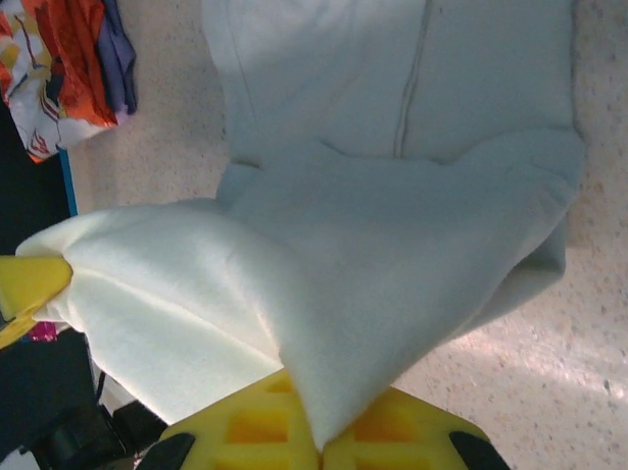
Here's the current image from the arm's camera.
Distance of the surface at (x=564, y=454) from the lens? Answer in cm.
about 20.5 centimeters

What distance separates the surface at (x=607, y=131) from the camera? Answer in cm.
about 16.7 centimeters

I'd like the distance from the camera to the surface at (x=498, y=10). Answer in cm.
about 18.3 centimeters

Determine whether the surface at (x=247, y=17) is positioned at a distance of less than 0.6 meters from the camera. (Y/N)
Y

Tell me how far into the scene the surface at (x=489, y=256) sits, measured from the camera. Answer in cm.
about 11.8 centimeters

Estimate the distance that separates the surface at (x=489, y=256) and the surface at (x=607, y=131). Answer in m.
about 0.100 meters

